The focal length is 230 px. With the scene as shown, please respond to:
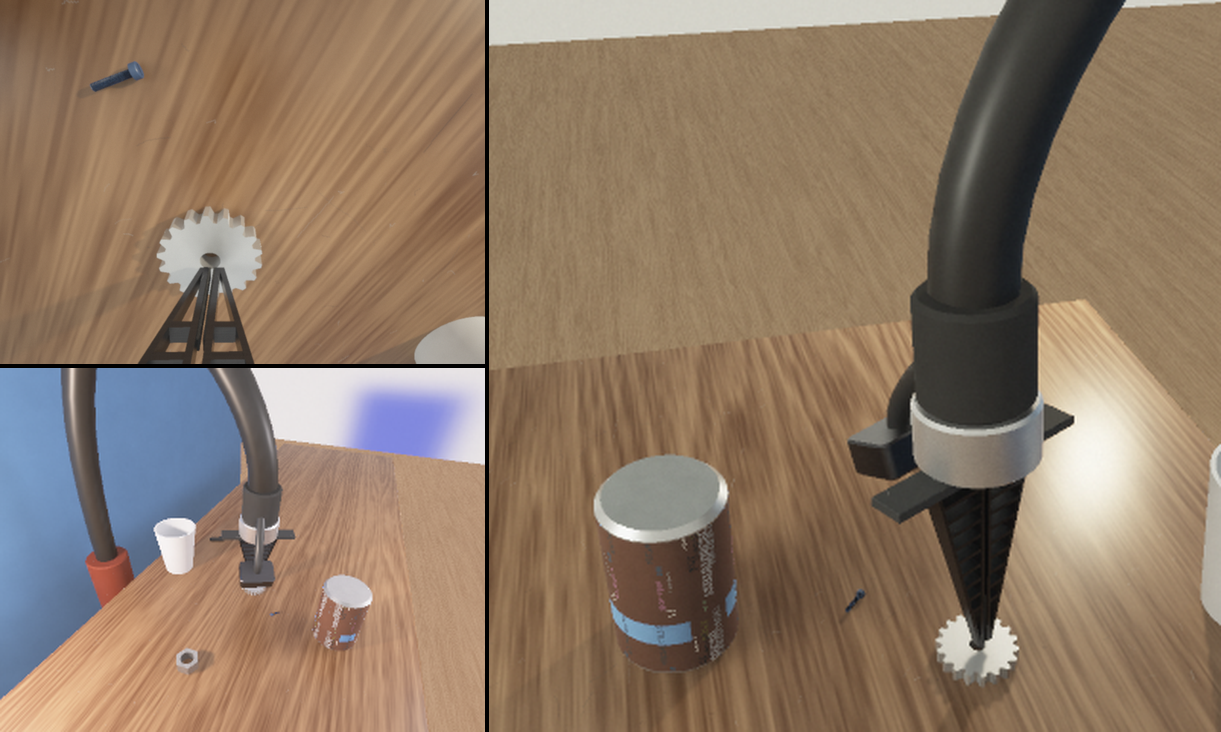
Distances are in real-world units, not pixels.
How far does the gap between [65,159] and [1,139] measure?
2.4 cm

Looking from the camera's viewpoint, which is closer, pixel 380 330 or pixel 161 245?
pixel 161 245

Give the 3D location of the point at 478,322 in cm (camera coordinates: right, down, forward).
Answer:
(14.1, 8.4, 13.7)

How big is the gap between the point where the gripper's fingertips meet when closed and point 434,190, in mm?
109

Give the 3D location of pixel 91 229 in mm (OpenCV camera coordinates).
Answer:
(-72, 23, 109)

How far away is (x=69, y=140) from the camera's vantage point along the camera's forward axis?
92mm

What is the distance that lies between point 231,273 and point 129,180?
2.50 inches

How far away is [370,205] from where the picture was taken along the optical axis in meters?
0.107

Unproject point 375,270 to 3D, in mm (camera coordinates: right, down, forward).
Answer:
(72, 48, 124)

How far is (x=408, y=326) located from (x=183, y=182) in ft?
0.536

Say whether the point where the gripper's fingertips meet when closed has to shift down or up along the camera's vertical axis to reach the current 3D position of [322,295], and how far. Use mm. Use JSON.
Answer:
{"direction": "down", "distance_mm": 23}

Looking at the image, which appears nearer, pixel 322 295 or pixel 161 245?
pixel 161 245

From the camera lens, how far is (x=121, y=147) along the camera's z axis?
93 mm

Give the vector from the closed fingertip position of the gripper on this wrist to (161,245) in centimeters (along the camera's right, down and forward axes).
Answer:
(-2.5, -1.0, 0.5)

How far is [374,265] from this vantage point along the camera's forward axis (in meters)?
0.122

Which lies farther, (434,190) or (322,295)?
(322,295)

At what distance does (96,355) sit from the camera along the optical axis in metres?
0.146

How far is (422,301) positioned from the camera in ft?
0.440

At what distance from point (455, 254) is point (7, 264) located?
0.757 feet

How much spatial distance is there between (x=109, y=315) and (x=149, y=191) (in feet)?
0.283

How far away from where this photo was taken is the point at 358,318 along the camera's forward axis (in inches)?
5.45

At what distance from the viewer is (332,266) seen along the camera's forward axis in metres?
0.122

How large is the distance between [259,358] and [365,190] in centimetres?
13.1

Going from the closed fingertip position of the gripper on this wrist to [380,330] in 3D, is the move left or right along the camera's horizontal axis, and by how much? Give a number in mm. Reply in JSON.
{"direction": "right", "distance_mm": 101}

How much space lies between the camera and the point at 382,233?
0.114m
